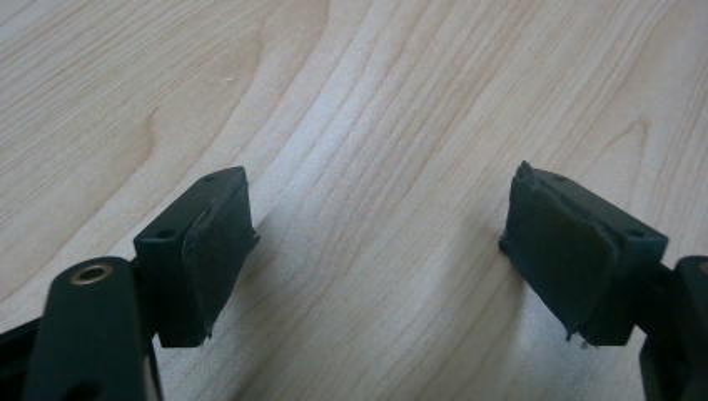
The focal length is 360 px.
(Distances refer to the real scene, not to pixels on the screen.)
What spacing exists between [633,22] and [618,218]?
0.122 meters

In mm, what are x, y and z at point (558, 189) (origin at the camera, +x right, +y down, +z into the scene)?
(43, -2, 76)

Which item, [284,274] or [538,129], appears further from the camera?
[538,129]

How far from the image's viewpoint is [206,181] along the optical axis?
0.084 metres

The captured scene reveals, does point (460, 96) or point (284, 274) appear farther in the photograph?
point (460, 96)

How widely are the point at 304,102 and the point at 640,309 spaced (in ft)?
0.344

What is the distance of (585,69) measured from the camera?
0.131 m

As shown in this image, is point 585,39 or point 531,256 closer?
point 531,256

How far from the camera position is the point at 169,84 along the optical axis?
0.127m

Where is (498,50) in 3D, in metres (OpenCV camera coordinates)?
(0.054, -0.056, 0.134)

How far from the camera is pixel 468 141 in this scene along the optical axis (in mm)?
117

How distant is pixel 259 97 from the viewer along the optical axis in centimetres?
12.5

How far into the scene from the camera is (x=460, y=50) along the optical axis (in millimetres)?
134

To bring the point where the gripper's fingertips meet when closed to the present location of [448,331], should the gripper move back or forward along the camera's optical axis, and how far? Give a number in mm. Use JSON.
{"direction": "back", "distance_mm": 19}

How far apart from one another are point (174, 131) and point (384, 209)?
7.4 cm

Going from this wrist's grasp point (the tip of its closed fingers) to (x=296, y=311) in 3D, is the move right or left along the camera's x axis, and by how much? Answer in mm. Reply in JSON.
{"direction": "left", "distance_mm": 25}

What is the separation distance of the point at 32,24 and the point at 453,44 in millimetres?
162

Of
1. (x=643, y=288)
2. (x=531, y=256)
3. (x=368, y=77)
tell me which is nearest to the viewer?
(x=643, y=288)

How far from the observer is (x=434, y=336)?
0.092 meters

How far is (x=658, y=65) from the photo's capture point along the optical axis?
0.131m

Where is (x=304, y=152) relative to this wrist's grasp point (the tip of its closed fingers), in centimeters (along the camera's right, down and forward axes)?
(-2.6, -1.7, 0.4)

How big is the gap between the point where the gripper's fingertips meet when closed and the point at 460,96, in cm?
4.8

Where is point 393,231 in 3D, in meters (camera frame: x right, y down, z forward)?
(0.011, 0.009, 0.104)

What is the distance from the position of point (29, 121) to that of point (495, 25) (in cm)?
17.0

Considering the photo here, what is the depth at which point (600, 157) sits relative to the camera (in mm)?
115

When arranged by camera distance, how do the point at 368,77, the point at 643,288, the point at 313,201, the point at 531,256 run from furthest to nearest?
the point at 368,77
the point at 313,201
the point at 531,256
the point at 643,288

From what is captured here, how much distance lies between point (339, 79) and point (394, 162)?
0.039m
